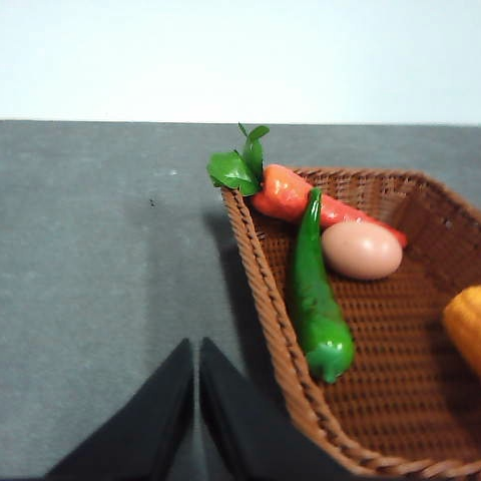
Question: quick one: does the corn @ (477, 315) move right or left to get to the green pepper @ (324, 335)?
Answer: Left.

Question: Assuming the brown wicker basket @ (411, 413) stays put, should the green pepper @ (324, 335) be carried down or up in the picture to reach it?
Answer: Down.

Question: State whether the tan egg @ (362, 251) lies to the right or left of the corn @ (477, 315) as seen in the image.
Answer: Left.

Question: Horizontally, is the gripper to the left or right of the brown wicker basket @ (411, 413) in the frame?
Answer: Left.

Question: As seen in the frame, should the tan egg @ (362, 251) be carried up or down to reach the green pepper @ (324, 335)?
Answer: Down.

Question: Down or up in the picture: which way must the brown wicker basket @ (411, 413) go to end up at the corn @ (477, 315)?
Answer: Up.

